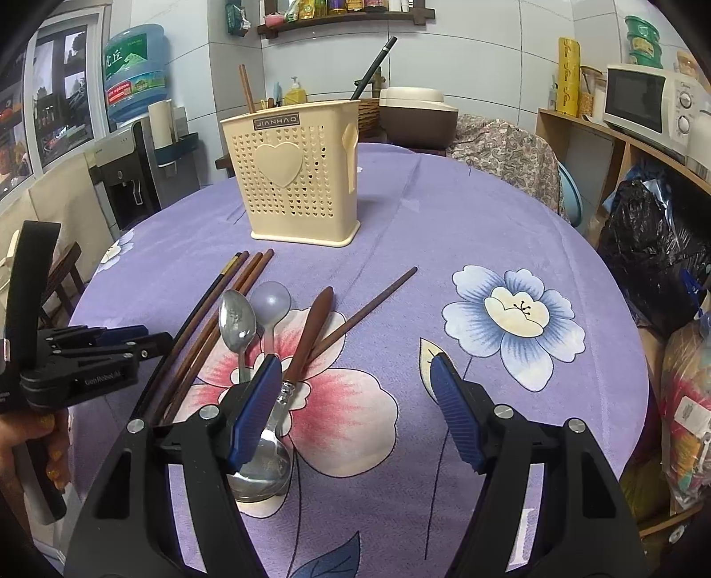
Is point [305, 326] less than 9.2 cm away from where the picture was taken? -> no
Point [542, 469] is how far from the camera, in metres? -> Approximately 0.110 m.
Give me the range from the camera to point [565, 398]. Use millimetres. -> The depth is 144 mm.
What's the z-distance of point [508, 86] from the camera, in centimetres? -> Its depth is about 82.0 cm.
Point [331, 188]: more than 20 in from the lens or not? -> no
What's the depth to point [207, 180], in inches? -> Estimated at 37.6 in.
